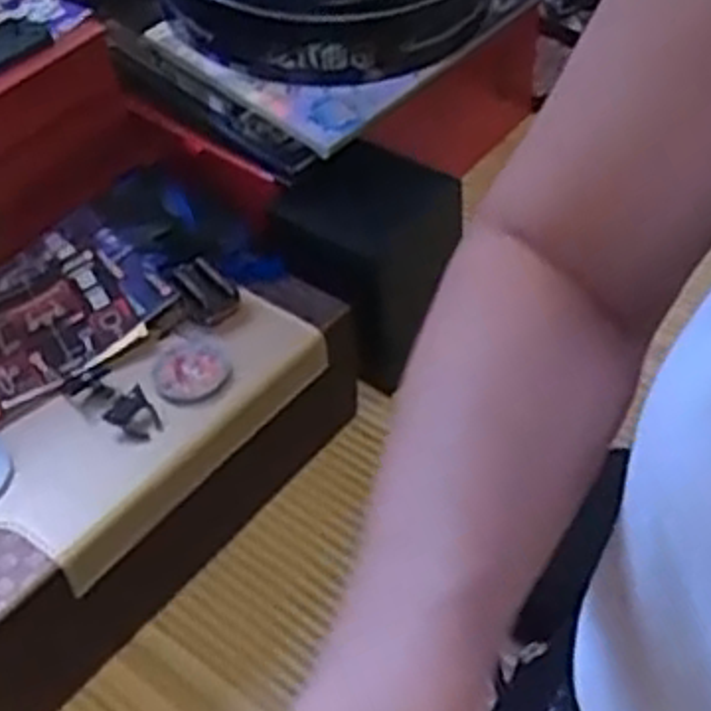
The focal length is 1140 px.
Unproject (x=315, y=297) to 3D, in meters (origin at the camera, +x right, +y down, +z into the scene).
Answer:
(-0.027, -0.039, 0.751)

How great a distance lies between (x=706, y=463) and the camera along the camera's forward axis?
0.307 metres

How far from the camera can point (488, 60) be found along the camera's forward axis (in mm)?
983

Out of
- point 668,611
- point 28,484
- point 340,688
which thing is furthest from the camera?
point 28,484

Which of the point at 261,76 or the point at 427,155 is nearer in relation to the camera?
the point at 261,76

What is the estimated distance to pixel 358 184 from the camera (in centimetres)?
77.8

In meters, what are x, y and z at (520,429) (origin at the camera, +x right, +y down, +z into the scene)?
(0.053, 0.023, 0.366)

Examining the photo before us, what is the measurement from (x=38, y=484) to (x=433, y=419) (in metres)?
0.356

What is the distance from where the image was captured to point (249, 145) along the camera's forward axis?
78.4 centimetres

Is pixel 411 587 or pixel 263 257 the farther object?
pixel 263 257

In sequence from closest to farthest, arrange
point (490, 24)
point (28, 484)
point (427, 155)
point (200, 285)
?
point (28, 484) → point (200, 285) → point (490, 24) → point (427, 155)

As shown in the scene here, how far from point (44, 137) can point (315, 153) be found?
0.594ft

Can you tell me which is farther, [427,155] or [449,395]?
[427,155]

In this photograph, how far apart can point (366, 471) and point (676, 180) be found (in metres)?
0.473

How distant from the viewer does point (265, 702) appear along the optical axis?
697mm

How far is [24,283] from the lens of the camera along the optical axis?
72.7 centimetres

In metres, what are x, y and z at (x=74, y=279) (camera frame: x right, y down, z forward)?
(-0.181, -0.049, 0.725)

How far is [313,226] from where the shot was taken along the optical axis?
2.516 ft

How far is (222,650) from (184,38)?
1.399 ft

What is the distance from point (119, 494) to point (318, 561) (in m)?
0.164

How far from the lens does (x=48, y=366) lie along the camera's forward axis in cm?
70.5

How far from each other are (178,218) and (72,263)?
0.082 m

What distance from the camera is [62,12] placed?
758 mm
